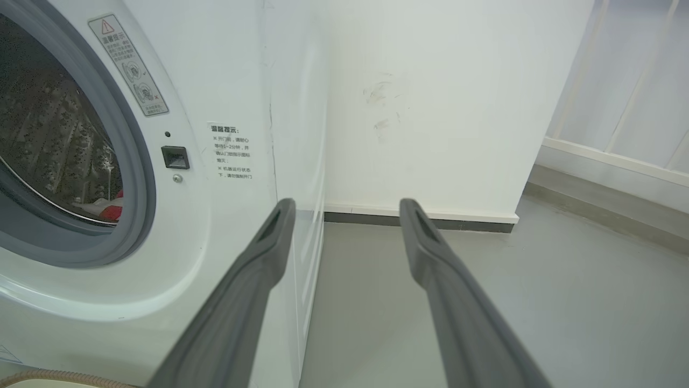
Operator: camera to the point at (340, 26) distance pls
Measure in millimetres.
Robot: 707
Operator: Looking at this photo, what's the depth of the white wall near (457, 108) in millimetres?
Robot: 787
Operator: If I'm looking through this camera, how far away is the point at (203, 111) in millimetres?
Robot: 211
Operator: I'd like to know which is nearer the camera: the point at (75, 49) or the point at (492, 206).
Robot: point at (75, 49)
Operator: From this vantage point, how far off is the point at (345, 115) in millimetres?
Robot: 817
